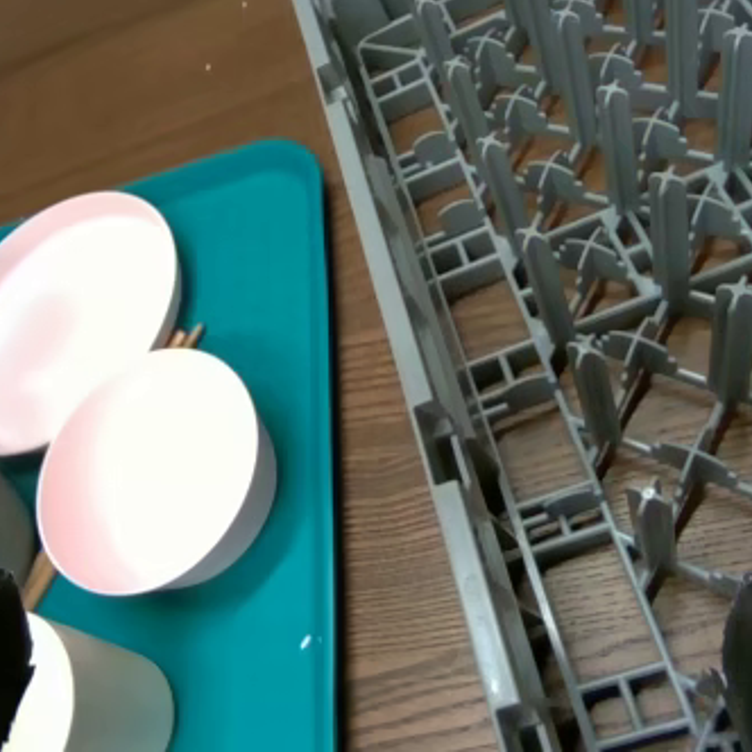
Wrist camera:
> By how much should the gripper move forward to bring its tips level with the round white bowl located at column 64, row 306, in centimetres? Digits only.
37.5
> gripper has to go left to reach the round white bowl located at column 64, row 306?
yes
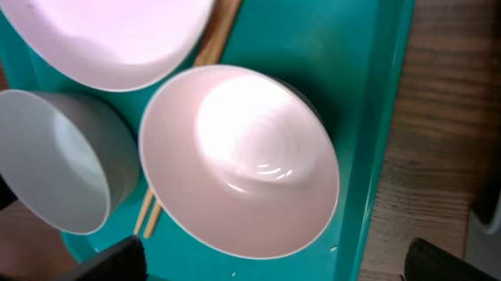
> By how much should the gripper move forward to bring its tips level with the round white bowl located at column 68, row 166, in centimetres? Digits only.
15.6
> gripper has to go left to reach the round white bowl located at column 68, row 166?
yes
